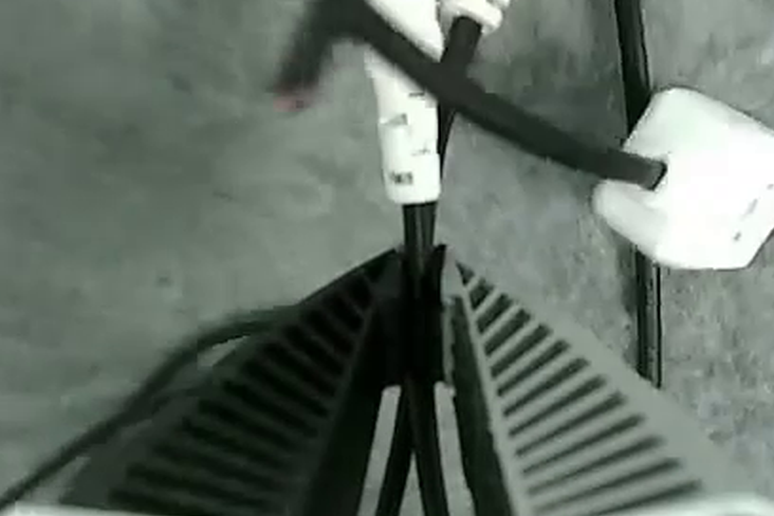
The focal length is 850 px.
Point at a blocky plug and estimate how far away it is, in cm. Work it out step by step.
Pixel: (706, 184)
Endpoints: (654, 261), (745, 115)
Apparent size = sqrt((745 - 654)**2 + (261 - 115)**2) = 172 px
True size ~ 3.3 cm
Depth = focal length * true size / apparent size = 850 * 3.3 / 172 = 16.3 cm
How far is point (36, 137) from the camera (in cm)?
22.3
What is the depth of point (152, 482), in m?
0.083
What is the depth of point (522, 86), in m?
0.193
